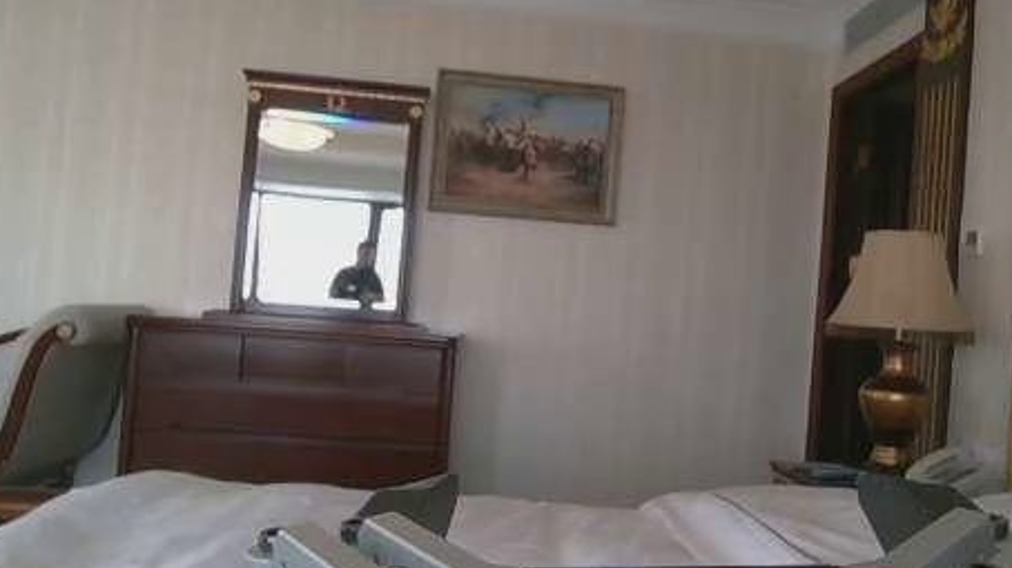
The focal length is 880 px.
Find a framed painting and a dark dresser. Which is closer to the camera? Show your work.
Framed painting: pixel (524, 150), depth ≈ 374.4 cm
Dark dresser: pixel (286, 404), depth ≈ 314.3 cm
Comparison: 314.3 < 374.4
Closer to the camera: dark dresser
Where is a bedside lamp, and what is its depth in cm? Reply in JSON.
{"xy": [897, 333], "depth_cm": 257.3}
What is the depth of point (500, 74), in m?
3.728
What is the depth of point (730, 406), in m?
3.871
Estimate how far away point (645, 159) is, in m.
3.831
